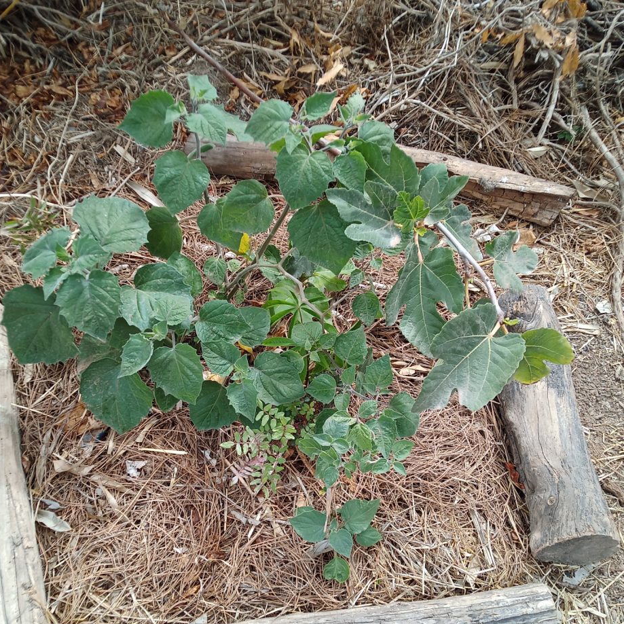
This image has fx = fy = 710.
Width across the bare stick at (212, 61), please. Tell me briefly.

0.014 metres, roughly.

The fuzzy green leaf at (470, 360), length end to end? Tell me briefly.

About 0.172 metres.

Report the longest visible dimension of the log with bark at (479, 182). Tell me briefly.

0.846 metres, roughly.

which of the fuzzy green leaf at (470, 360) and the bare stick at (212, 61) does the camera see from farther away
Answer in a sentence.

It would be the bare stick.

